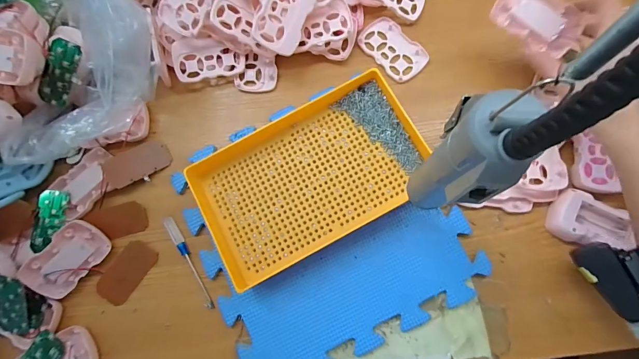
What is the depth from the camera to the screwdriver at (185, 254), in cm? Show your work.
Edge pixels: (166, 217), (214, 307)
Real size parallel to the image plane ≈ 11.8 cm
Size in pixels = √((214 − 166)² + (307 − 217)²) = 102 px
Focal length ≈ 330 px
Distance = focal length × real size ÷ size in pixels = 330 × 11.8 ÷ 102 = 38.2 cm
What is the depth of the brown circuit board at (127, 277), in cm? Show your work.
Edge pixels: (146, 243), (103, 298)
Real size parallel to the image plane ≈ 8.1 cm
Size in pixels = √((146 − 103)² + (298 − 243)²) = 70 px
Distance = focal length × real size ÷ size in pixels = 330 × 8.1 ÷ 70 = 38.2 cm
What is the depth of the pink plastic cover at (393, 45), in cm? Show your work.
Edge pixels: (368, 25), (418, 73)
Real size parallel to the image plane ≈ 8.8 cm
Size in pixels = √((418 − 368)² + (73 − 25)²) = 69 px
Distance = focal length × real size ÷ size in pixels = 330 × 8.8 ÷ 69 = 42.1 cm
